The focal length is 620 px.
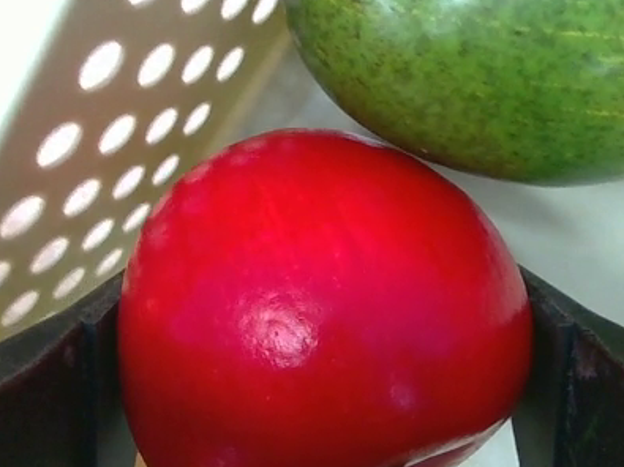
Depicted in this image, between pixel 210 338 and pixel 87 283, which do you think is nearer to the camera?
pixel 210 338

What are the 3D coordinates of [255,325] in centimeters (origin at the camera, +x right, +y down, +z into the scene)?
(-0.8, 1.4, 9.3)

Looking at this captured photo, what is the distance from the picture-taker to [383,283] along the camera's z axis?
9.5 centimetres

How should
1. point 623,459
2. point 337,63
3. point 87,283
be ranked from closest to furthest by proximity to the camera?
point 623,459
point 337,63
point 87,283

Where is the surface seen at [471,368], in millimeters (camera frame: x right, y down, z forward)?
(25, 21, 98)

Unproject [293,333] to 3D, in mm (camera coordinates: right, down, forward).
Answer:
(-3, 15, 92)

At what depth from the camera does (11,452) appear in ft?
0.27

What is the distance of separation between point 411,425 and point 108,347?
2.18 inches

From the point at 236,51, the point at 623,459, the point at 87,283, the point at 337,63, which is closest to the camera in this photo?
the point at 623,459

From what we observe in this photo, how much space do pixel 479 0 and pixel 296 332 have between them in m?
0.06

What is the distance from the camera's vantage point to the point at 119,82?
0.10 metres

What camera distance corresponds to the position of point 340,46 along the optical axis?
0.10 metres

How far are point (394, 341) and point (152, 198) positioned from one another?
0.08 m

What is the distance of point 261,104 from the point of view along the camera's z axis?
0.510 ft

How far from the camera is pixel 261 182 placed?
103mm

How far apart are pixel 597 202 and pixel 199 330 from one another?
0.324 feet

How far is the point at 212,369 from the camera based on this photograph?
9.4cm

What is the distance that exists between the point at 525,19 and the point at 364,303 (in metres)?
0.05

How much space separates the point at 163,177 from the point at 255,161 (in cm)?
4.9

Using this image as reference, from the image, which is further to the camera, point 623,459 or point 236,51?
point 236,51

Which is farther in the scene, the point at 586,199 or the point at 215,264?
the point at 586,199

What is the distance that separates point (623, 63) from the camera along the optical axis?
0.278 feet

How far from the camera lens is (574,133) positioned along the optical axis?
0.09 meters
